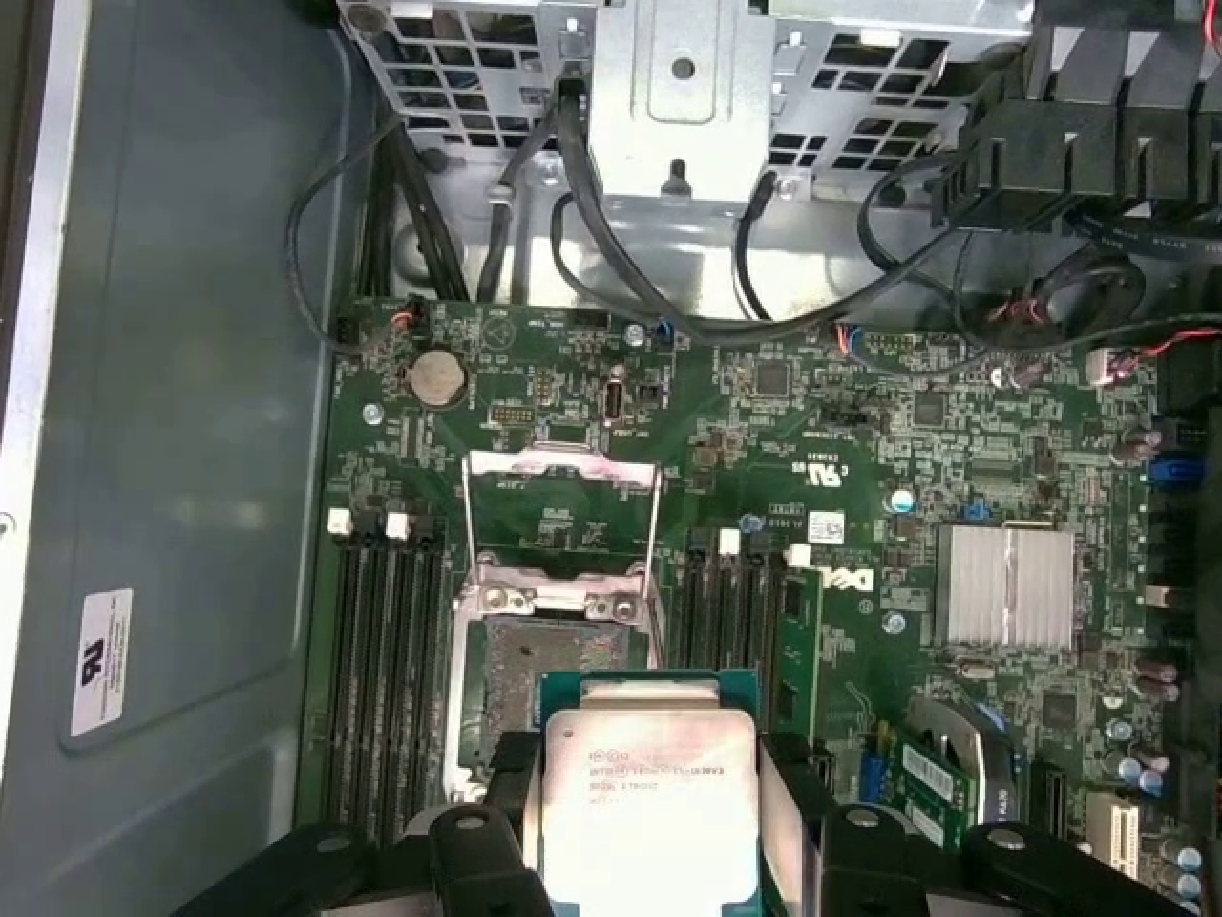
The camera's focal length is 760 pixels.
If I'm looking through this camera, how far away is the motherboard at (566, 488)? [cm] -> 28 centimetres.
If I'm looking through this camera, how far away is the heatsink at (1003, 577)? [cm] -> 26 centimetres.
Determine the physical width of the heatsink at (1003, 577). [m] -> 0.05 metres.
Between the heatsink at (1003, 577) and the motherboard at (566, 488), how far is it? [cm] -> 16 centimetres.
